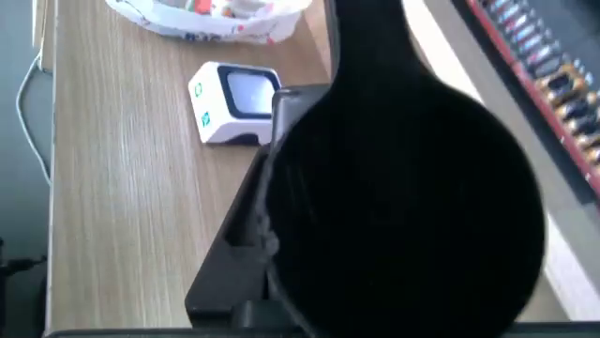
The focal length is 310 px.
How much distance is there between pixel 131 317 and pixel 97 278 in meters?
0.043

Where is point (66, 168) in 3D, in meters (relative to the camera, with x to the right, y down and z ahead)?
(-0.208, 0.002, 0.272)

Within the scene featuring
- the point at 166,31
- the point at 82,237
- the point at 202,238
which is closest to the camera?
the point at 82,237

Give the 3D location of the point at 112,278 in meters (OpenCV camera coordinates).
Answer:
(-0.158, 0.094, 0.258)

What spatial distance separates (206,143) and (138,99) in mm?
90

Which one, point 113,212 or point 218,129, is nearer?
point 113,212

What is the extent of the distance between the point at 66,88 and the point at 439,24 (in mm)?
392

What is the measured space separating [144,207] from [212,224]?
0.235 ft

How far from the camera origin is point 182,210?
323 mm

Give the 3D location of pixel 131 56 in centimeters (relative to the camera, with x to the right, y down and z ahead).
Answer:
(-20.3, -13.3, 36.9)

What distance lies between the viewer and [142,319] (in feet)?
0.849

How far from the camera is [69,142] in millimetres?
283

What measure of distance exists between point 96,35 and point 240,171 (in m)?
0.228

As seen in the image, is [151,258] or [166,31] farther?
[166,31]

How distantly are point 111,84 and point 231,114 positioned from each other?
0.133 m

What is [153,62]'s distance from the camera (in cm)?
38.6

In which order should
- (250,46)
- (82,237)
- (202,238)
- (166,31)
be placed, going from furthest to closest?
(250,46), (166,31), (202,238), (82,237)

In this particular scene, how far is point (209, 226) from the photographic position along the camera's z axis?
1.099 ft

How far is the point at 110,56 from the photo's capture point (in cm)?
35.1

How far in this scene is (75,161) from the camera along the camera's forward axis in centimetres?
27.8

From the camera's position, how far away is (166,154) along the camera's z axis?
1.117 feet

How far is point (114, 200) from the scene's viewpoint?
11.22 inches

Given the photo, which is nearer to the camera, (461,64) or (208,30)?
(461,64)
